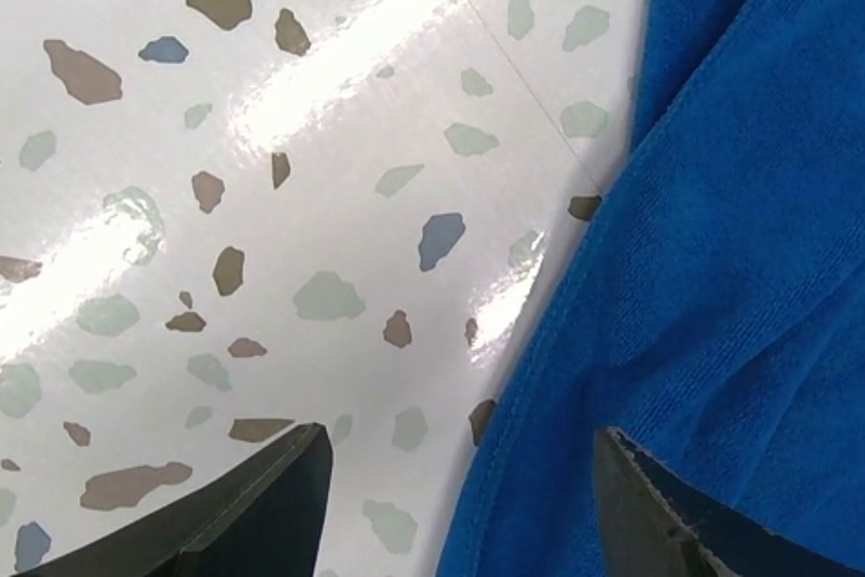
Query: For the blue towel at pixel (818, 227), what's the left/right correction for the gripper?
A) 4 inches left
B) 4 inches right
Result: B) 4 inches right
Query: Looking down the gripper's axis, how far ahead of the tips is the blue towel?
A) 6 inches
B) 4 inches
Result: B) 4 inches
